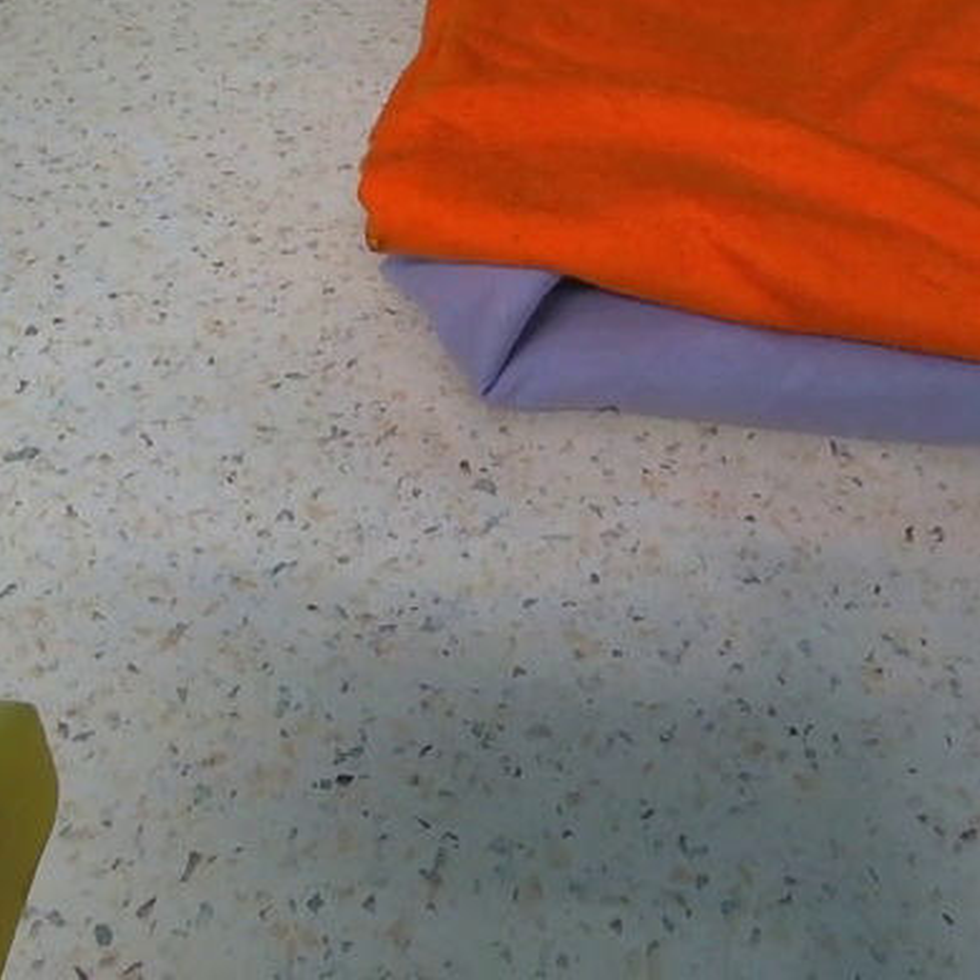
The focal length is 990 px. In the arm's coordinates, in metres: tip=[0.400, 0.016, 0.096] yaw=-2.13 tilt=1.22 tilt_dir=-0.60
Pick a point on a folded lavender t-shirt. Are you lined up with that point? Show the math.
Folded lavender t-shirt: at (820, 391)
Where the gripper would land if it went straight down: (487, 976)
Offset right in the picture ≈ 0.071 m
Offset up in the picture ≈ 0.113 m
Picture right, in the arm's axes = (cos(yaw), sin(yaw)) = (cos(-2.13), sin(-2.13)) = (-0.531, -0.848)
Picture up, in the arm's axes = (-sin(yaw), cos(yaw)) = (0.848, -0.531)
Move = offset right × picture right + offset up × picture up = 0.071 × (-0.531, -0.848) + 0.113 × (0.848, -0.531) = (0.058, -0.120) m
New position = tip + move = (0.400, 0.016) + (0.058, -0.120) = (0.458, -0.104) m
Length of the move = √(0.058² + (-0.120)²) = 0.133 m
Lined up (within 0.02 m)? 0.133 ≥ 0.02, so no
